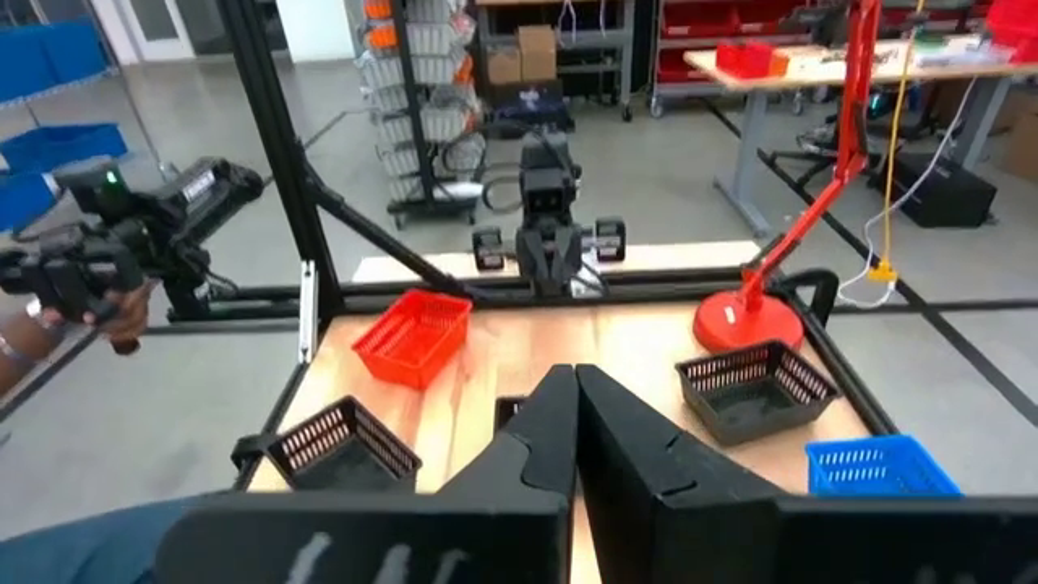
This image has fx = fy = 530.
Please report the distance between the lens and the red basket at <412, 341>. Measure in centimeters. 78.0 centimeters
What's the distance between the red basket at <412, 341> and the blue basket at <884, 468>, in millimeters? 592 millimeters
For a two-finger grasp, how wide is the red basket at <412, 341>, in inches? 6.2 inches
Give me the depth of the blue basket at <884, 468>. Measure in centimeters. 51.8 centimeters
